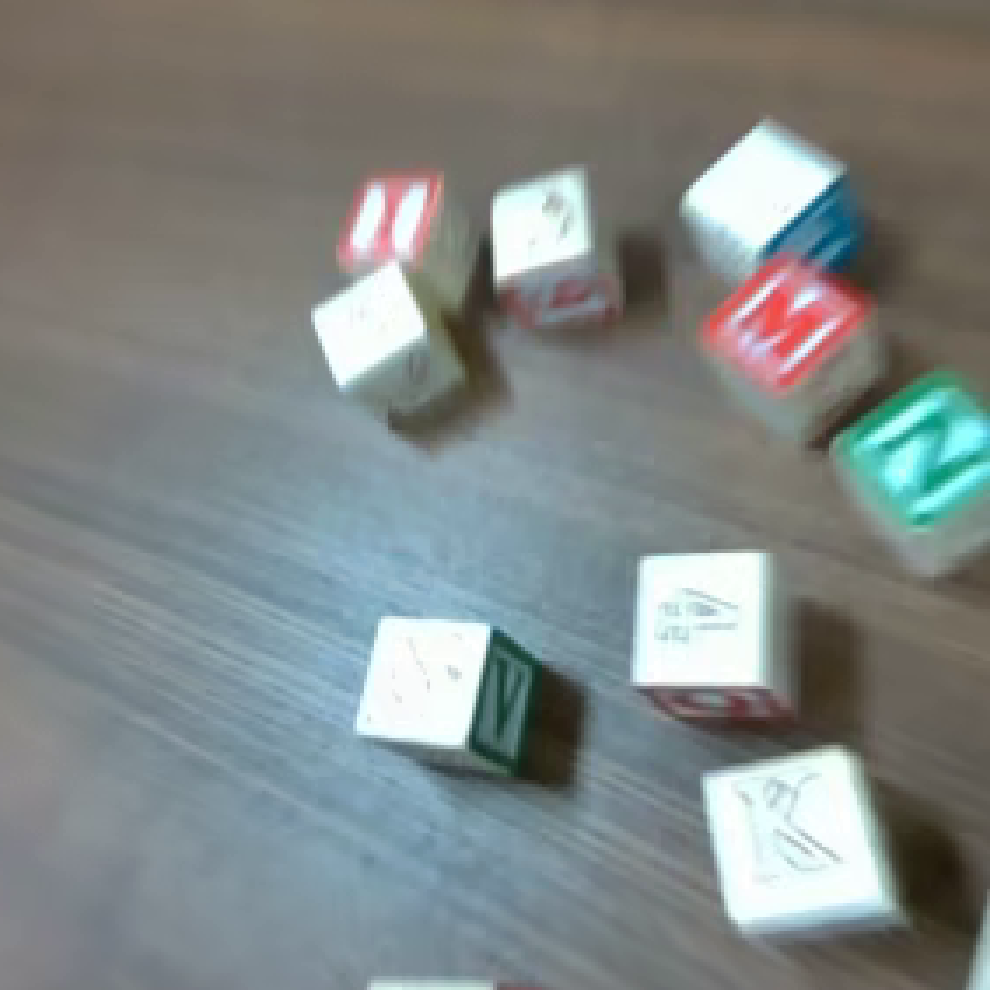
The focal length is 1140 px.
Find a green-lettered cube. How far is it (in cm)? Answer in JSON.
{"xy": [935, 463], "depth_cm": 24.3}
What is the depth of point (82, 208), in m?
0.458
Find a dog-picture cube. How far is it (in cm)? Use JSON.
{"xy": [446, 711], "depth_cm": 25.9}
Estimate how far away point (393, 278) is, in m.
0.329
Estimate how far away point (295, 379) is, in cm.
36.8
